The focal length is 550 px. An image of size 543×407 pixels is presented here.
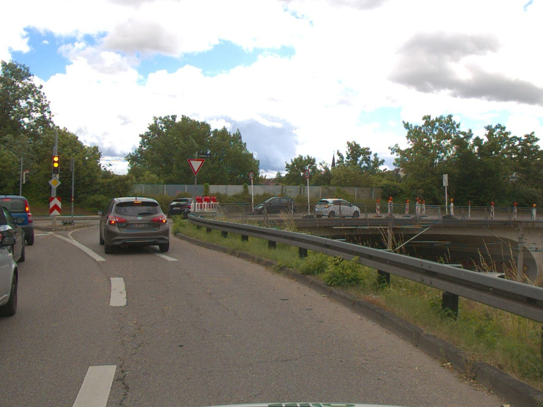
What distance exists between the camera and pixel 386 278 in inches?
353

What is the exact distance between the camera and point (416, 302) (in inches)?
293

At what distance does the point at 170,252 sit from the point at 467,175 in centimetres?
5108

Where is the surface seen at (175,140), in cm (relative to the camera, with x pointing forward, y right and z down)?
(7463, -1306, -819)

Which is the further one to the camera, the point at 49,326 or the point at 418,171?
the point at 418,171

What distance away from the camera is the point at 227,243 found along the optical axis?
1621cm

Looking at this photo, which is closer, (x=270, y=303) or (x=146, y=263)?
(x=270, y=303)

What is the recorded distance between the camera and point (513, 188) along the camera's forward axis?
207 feet

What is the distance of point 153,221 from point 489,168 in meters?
51.7

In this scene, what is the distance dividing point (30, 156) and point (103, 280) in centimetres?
3978

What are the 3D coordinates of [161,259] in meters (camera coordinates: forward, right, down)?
(14.02, -2.81, 1.37)

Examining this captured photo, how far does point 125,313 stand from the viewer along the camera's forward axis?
7.61 m

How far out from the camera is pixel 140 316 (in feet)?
24.1

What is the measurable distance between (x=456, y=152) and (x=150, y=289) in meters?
54.5

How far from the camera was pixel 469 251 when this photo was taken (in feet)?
161

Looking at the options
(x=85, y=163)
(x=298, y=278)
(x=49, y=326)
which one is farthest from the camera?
(x=85, y=163)

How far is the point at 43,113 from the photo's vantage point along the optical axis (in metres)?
53.3

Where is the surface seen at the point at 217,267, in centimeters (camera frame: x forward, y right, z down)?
(1255, -124, 139)

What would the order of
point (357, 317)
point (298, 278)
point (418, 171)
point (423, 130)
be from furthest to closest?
point (418, 171) > point (423, 130) > point (298, 278) > point (357, 317)

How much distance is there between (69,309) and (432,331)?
16.5 ft

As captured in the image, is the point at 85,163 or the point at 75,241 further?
the point at 85,163

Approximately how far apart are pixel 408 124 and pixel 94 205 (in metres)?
35.7

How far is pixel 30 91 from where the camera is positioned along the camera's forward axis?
5408 centimetres
